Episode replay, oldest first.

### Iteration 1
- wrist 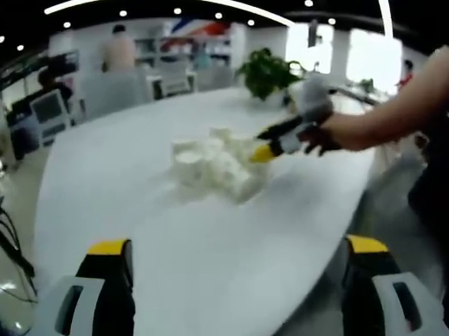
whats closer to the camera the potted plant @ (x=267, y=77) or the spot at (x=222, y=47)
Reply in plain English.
The potted plant @ (x=267, y=77) is nearer the lens.

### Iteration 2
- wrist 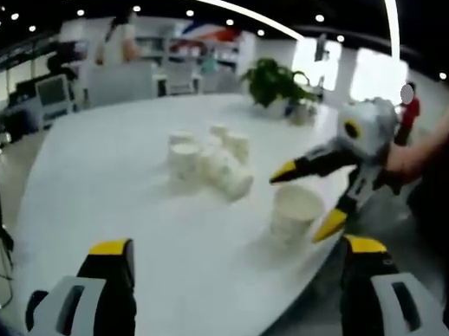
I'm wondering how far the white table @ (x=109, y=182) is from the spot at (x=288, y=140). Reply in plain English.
The distance is about 58.8 centimeters.
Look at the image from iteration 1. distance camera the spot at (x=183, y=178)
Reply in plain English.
The spot at (x=183, y=178) sits about 33.4 centimeters away.

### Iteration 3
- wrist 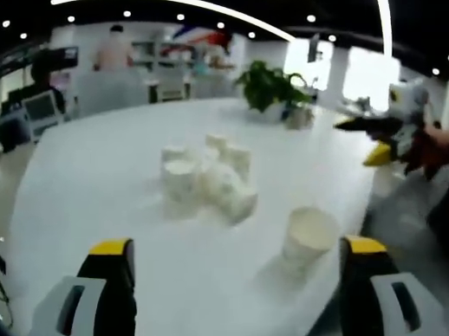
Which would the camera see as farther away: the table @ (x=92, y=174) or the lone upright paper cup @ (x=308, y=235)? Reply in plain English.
I think the table.
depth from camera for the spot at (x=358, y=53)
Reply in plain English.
Maybe 327.8 centimeters.
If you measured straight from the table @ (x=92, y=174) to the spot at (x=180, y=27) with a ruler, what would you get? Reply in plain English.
The distance is about 554.1 centimeters.

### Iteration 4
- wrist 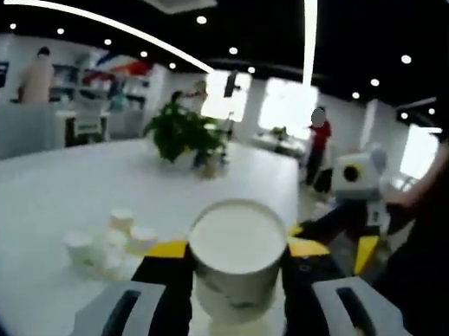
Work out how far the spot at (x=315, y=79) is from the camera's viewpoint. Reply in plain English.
The camera is 426.3 centimeters from the spot at (x=315, y=79).
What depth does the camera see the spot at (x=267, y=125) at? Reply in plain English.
Around 517.6 centimeters.
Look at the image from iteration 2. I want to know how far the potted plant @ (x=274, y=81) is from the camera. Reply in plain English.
Roughly 75.8 centimeters.
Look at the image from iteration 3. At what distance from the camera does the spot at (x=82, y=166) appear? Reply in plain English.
39.4 centimeters, roughly.

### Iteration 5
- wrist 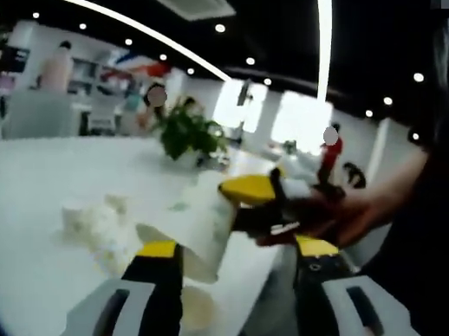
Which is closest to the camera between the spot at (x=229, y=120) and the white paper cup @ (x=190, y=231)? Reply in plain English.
It's the white paper cup @ (x=190, y=231).

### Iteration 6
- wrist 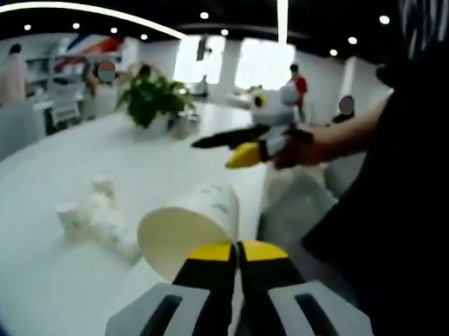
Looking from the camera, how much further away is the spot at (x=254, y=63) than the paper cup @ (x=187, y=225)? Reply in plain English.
447.8 centimeters, approximately.
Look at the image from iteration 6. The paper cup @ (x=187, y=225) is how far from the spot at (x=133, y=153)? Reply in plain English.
About 67.2 centimeters apart.
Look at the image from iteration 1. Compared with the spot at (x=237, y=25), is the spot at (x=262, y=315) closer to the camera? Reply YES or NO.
YES
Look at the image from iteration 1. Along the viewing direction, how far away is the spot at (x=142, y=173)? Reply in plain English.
Estimated at 43.1 centimeters.
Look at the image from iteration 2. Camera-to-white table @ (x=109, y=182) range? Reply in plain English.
I'd estimate 33.9 centimeters.
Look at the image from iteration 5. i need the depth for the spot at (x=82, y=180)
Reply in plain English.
Roughly 48.8 centimeters.
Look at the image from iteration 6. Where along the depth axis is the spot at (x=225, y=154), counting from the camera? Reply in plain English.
Close to 78.2 centimeters.
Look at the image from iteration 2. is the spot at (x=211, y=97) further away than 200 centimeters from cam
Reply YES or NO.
NO
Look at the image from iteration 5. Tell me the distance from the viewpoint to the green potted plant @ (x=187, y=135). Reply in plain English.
Roughly 80.6 centimeters.
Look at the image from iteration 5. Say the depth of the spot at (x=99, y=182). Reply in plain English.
About 52.3 centimeters from the camera.
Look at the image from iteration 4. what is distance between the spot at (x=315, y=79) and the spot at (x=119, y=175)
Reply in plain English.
approx 528.8 centimeters
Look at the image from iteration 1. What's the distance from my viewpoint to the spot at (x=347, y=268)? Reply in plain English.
About 7.0 centimeters.
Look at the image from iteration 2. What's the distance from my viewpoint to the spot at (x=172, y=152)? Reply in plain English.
Close to 31.8 centimeters.
